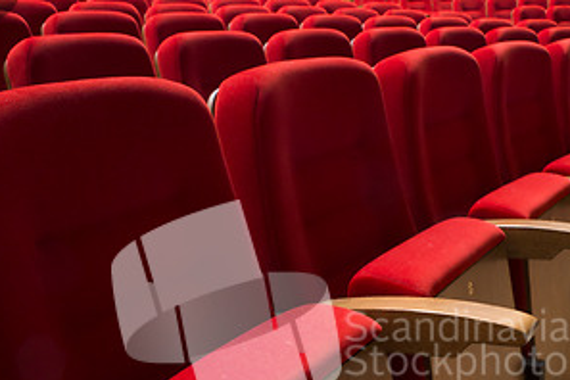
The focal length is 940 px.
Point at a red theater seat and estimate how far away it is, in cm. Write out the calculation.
Pixel: (77, 58)
Edge pixels: (6, 64), (148, 54)
Apparent size = √((148 - 6)² + (64 - 54)²) = 142 px
Real size ≈ 38.4 cm
Depth = focal length × real size / apparent size = 940 × 38.4 / 142 = 254.2 cm
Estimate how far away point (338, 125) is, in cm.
188.2
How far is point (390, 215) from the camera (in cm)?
203.5
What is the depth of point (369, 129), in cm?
197.8
